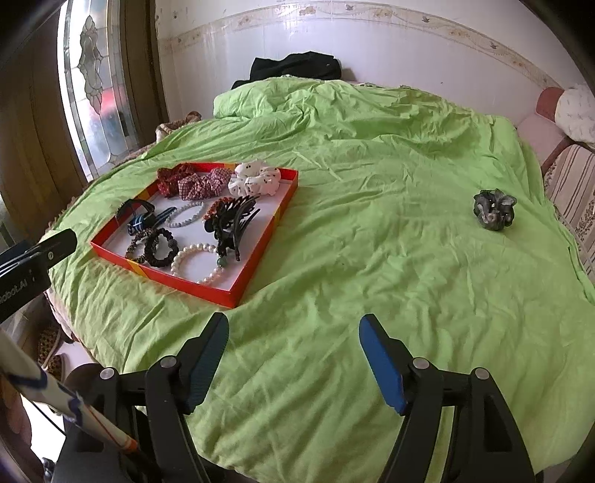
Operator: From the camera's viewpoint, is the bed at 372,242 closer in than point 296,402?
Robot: No
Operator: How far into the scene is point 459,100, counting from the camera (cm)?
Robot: Close to 55.8 centimeters.
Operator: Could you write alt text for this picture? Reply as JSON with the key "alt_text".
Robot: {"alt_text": "Two dark gripper jaws in front of a bed with a rumpled green sheet, on which sits a red-edged tray of hair accessories and bracelets."}
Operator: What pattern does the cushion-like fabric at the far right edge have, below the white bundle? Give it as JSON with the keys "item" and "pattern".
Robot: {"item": "cushion-like fabric at the right edge", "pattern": "stripes"}
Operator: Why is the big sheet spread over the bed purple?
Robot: The sheet isn't purple; it's a light green.
